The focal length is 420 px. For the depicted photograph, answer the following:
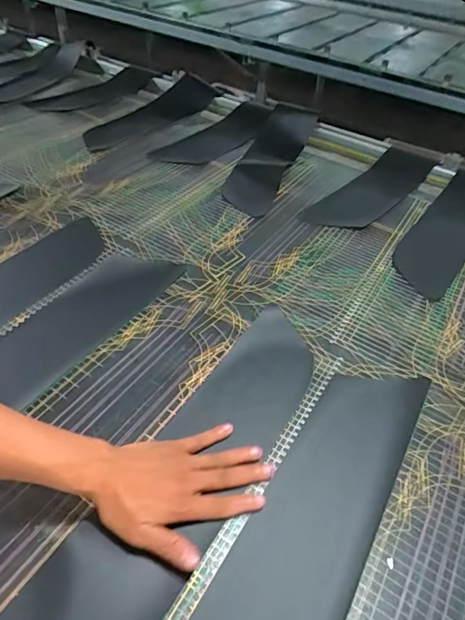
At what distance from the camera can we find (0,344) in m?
0.57

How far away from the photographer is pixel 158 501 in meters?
0.40

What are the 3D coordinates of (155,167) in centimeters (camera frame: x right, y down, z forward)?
(-17.4, -32.2, 94.6)

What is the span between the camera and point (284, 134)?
106.3cm

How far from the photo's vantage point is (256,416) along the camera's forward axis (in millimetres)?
505

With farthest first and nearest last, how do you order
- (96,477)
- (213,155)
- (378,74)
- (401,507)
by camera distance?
(378,74) > (213,155) > (401,507) > (96,477)

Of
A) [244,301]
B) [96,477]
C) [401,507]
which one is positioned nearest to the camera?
[96,477]

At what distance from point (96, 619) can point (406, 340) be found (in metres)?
0.50

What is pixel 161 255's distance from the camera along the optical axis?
0.72 meters

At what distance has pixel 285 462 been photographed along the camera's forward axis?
47.4 cm

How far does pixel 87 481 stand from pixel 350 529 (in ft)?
0.86

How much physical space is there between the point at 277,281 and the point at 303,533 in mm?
383

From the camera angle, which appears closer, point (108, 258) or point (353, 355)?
point (353, 355)

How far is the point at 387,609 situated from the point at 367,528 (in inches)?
2.64

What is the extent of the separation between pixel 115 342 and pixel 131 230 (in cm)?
27.2

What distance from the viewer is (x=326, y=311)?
653mm

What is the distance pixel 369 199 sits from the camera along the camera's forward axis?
0.90 meters

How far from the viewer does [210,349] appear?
58.4cm

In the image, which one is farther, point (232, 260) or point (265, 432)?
point (232, 260)

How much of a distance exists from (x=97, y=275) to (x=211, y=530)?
16.47 inches

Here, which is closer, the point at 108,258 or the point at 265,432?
the point at 265,432

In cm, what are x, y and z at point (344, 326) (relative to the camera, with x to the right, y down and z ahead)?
(16.8, 2.5, 63.3)

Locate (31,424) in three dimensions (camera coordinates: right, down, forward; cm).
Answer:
(-17.9, 10.2, 37.5)
